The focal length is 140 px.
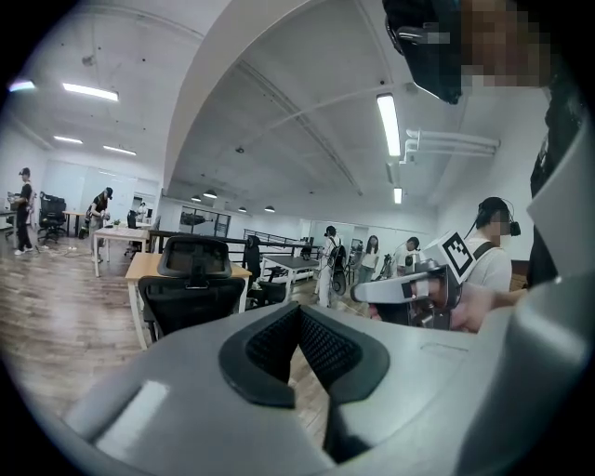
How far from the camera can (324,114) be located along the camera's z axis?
2.059 meters

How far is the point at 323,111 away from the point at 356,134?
2.795 feet

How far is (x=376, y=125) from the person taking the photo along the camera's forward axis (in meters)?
1.968

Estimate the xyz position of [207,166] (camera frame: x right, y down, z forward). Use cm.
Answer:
(-348.1, -267.8, 453.1)

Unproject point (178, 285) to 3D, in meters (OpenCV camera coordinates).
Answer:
(-0.514, 0.214, 0.472)

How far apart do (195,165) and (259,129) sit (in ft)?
11.538

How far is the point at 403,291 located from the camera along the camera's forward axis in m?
0.142

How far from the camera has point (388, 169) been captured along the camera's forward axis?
2.317 meters

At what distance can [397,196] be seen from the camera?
3486mm

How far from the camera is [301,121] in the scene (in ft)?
7.328

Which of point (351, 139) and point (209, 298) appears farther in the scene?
point (351, 139)

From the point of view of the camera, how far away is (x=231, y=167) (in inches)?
182.39

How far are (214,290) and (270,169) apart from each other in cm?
493.9

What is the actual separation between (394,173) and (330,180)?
9.224ft

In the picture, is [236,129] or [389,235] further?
[389,235]

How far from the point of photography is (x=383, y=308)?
164 mm

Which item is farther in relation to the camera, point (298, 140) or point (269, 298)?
point (298, 140)
